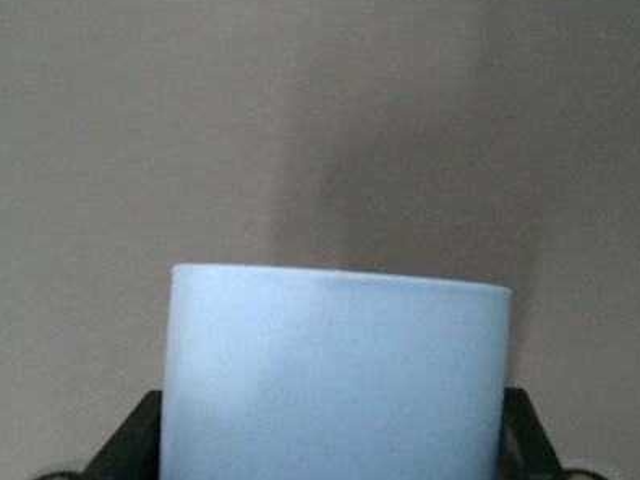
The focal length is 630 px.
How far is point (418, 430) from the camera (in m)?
0.11
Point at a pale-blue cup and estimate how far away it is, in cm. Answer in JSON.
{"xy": [334, 398], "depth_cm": 10.5}
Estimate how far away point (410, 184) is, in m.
0.25
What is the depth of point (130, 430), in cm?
13.3
